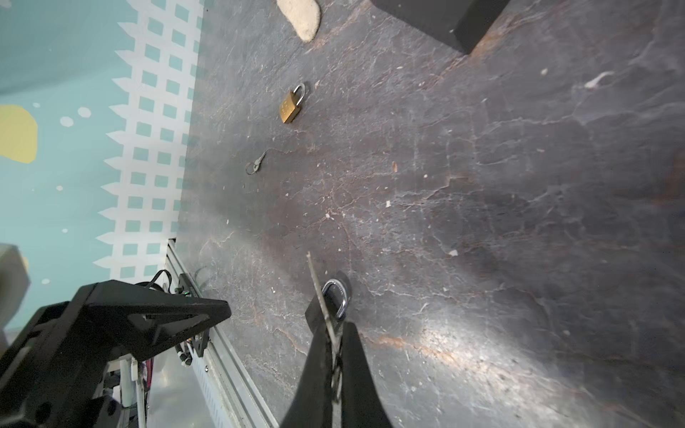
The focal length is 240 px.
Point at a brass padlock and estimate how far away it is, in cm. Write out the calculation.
Position in the image: (291, 107)
Edge pixels: (282, 120), (304, 85)
Size in pixels = sqrt((304 - 282)^2 + (120 - 85)^2) = 41 px
Actual size ≈ 4.3 cm
Distance from the camera = focal length * actual size / size in pixels = 240 * 4.3 / 41 = 25.2 cm
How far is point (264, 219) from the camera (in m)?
0.301
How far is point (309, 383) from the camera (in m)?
0.065
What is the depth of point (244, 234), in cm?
34.0
